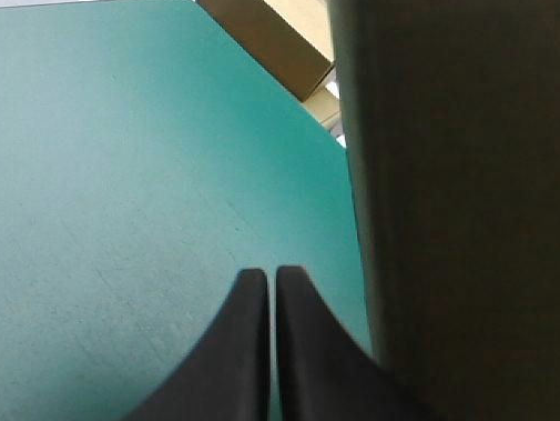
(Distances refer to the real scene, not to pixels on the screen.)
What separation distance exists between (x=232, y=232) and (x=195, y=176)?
8.3cm

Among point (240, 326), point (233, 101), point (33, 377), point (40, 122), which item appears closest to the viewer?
point (240, 326)

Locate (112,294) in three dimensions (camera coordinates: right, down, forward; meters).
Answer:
(-0.144, 0.072, 0.476)

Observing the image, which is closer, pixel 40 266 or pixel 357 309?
pixel 40 266

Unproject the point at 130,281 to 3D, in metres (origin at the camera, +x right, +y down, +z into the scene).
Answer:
(-0.134, 0.063, 0.494)

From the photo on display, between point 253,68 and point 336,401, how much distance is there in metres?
0.853

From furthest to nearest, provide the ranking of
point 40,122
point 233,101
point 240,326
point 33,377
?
1. point 233,101
2. point 40,122
3. point 33,377
4. point 240,326

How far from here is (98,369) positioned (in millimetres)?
431

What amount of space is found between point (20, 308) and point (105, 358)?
0.248 ft

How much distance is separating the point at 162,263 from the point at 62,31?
34.5cm

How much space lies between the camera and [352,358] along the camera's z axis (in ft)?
0.272

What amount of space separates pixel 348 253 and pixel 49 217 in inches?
14.42

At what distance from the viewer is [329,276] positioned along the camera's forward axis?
2.145 ft

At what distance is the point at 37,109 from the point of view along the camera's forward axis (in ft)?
1.838

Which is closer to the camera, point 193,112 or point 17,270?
point 17,270

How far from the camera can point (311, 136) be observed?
846mm

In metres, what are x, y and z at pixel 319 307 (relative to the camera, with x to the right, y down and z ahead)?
(0.007, 0.017, 0.099)

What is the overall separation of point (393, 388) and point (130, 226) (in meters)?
0.486

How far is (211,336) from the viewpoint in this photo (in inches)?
3.56

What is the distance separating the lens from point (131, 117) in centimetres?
63.4

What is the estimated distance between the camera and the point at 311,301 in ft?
0.328

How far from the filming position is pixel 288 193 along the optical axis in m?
0.715

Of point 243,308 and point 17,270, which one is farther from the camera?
point 17,270
